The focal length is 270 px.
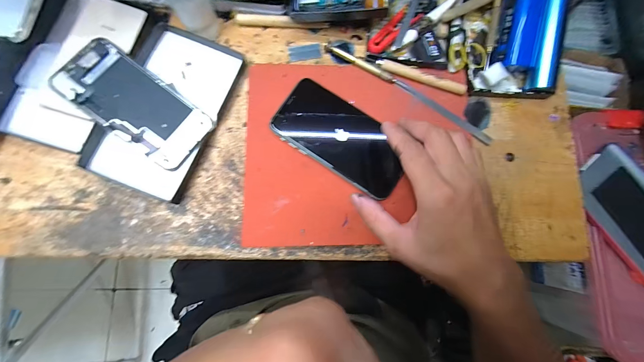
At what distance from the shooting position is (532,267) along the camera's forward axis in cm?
43.0

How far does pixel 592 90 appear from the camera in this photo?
458 mm

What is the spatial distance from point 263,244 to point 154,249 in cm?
10.7

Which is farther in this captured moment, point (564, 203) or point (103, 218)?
point (564, 203)

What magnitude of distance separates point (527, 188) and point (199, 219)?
36.5cm

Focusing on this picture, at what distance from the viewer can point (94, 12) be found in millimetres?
296

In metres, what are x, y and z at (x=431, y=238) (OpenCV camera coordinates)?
(0.084, 0.045, 0.211)

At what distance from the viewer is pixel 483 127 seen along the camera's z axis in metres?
0.319

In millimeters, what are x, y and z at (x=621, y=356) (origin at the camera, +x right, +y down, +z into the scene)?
(353, 208, 321)

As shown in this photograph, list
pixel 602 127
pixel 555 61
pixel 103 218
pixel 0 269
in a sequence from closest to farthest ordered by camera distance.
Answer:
pixel 103 218 < pixel 555 61 < pixel 602 127 < pixel 0 269

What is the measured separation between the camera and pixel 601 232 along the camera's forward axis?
33.2 cm

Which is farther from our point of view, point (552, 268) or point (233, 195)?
point (552, 268)

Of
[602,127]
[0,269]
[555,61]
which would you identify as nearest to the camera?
[555,61]

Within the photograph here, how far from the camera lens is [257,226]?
10.88 inches

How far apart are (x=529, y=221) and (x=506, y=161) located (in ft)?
0.234

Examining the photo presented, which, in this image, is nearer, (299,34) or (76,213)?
(76,213)

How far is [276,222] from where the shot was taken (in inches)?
10.96

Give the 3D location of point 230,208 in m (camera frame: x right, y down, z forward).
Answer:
(-0.095, 0.029, 0.283)

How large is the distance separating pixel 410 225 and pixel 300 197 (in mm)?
112

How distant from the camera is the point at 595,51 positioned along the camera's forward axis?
47.3 cm

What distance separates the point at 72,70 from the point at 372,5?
0.309m

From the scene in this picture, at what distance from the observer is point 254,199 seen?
280mm

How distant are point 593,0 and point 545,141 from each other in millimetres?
425
